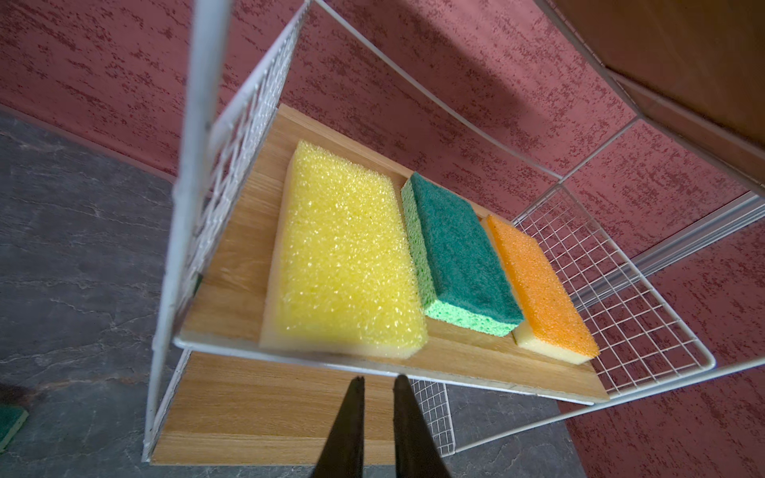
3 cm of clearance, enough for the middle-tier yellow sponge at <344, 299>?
No.

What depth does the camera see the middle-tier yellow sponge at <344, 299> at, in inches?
Around 4.4 in.

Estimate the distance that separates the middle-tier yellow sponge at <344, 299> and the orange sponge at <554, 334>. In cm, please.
Around 15.8 cm.

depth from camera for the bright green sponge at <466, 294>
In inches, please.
Around 6.3 in.

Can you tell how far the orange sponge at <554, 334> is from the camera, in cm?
Around 18.5 cm.

